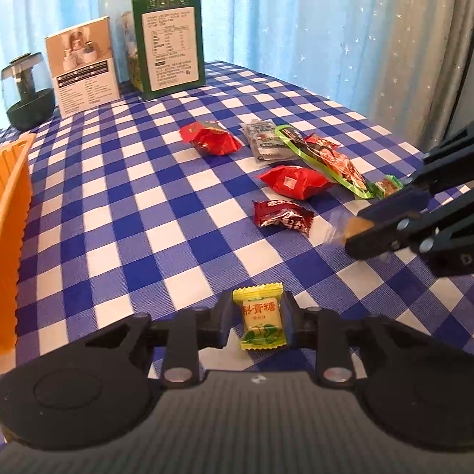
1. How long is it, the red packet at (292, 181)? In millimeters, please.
58 millimeters end to end.
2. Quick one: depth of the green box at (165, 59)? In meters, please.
About 0.395 meters.
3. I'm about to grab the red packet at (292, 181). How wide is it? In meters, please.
Probably around 0.028 meters.
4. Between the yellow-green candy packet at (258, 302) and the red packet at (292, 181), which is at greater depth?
That's the red packet.
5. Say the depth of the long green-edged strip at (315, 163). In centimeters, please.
25.4 centimeters from the camera.
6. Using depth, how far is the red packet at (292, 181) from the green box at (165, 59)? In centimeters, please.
36.4 centimeters
